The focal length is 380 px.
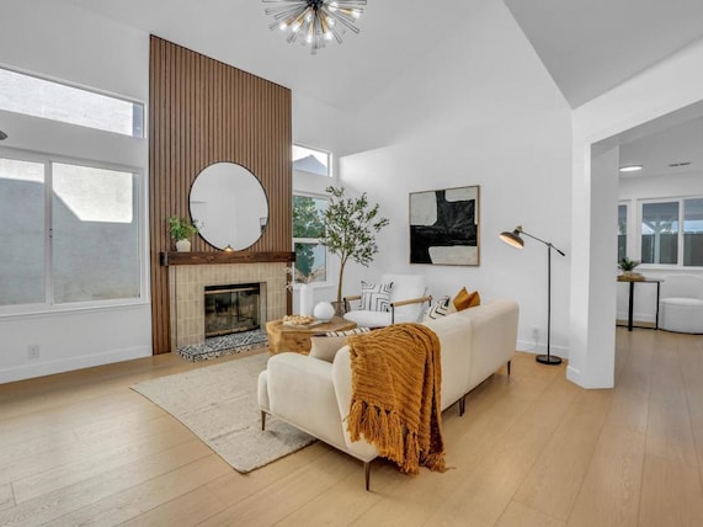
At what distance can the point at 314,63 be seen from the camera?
208 inches

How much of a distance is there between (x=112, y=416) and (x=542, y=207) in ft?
15.0

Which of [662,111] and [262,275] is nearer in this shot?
[662,111]

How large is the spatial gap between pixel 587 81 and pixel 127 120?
4361 millimetres

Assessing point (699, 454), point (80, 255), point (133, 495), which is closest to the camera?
point (133, 495)

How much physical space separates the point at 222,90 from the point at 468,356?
4.35 metres

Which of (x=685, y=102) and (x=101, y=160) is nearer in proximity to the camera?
(x=685, y=102)

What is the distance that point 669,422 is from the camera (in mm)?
2740

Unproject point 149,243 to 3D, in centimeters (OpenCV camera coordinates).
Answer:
(-227, -23, 417)

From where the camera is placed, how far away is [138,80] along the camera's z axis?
160 inches

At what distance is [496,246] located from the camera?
4756 millimetres

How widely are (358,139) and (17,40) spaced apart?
4385 mm

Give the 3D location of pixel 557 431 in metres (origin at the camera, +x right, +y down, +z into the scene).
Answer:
(1.36, 1.12, 2.58)

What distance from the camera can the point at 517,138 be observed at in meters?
4.55

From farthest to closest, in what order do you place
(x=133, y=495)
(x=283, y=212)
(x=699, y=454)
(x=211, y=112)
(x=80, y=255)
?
(x=283, y=212)
(x=211, y=112)
(x=80, y=255)
(x=699, y=454)
(x=133, y=495)

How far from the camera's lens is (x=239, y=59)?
4.84 meters

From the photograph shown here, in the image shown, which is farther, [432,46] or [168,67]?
[432,46]

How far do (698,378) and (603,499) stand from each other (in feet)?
8.83

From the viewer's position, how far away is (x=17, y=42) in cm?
329

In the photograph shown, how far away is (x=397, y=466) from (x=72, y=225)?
374 cm

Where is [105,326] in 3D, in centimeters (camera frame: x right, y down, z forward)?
(-256, 66, 385)

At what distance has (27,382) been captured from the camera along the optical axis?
3290 mm

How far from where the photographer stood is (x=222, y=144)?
15.9 feet
